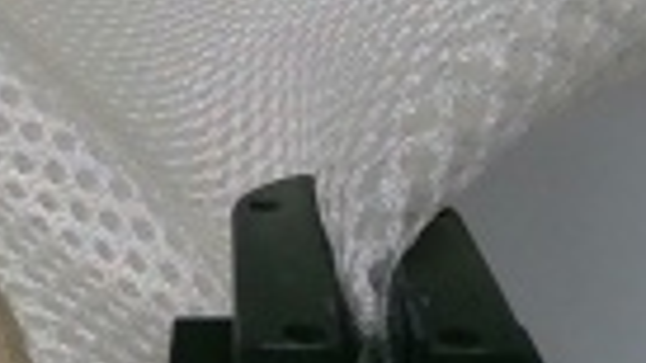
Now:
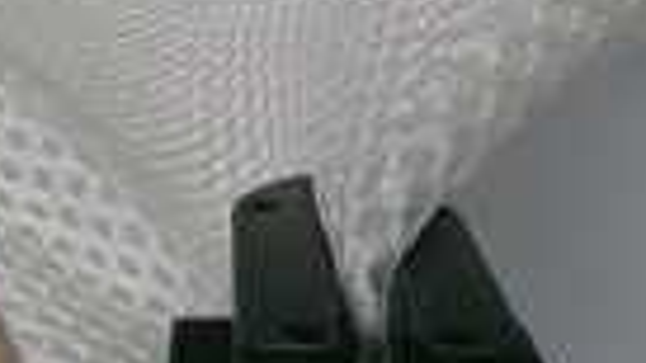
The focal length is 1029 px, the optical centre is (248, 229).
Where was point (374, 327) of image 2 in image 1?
on the gripper
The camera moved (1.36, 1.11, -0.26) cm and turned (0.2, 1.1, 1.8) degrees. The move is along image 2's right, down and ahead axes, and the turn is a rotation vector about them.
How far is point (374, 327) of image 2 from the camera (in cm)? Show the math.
Match in image 1: it moves with the camera, so can't triangulate
Estimated depth ~ 9.1 cm
